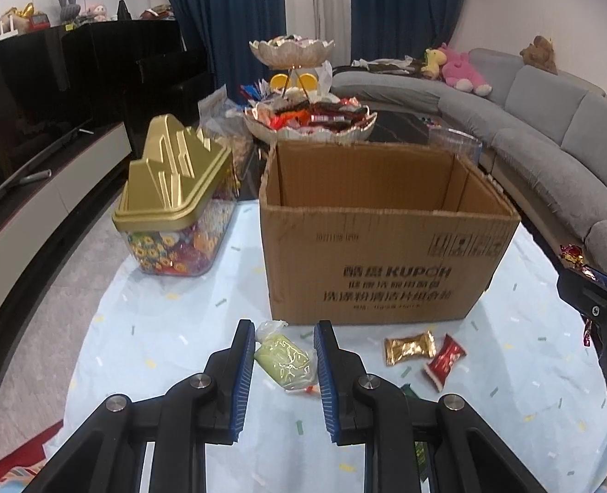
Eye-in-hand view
estimated depth of the surface at (393,122) ... 0.900 m
3D dist the surface at (359,418) to the surface at (393,122) ... 1.012 m
d(the surface at (161,57), the surface at (77,108)) ... 0.639 m
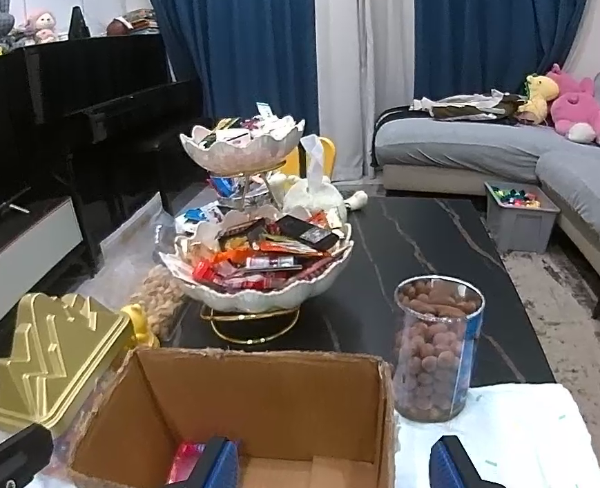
estimated depth of the surface at (474,107) ... 1.981 m
3D dist the surface at (572,458) to the surface at (333,382) ... 0.291 m
d(the surface at (22,413), the surface at (474,107)) ... 2.188 m
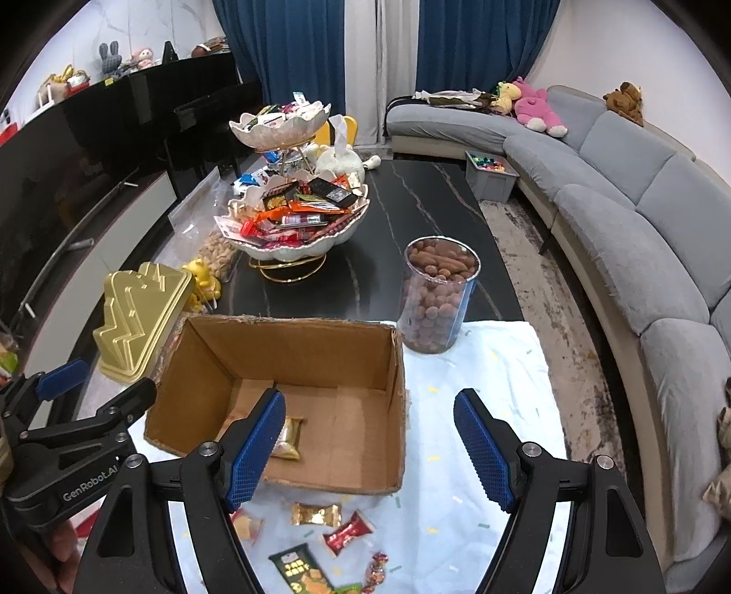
estimated depth of the surface at (534,225) ... 1.346 m
3D dist the surface at (409,236) to the surface at (534,225) ... 1.180 m
d(the surface at (211,202), the surface at (514,395)) ... 0.670 m
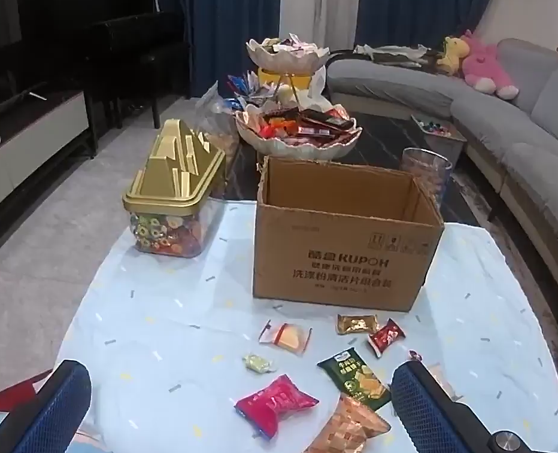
estimated depth of the surface at (317,286) ... 0.489 m
3D dist the surface at (106,212) to the surface at (282,365) ... 1.225 m
d(the surface at (9,55), the surface at (317,286)) ... 1.849 m
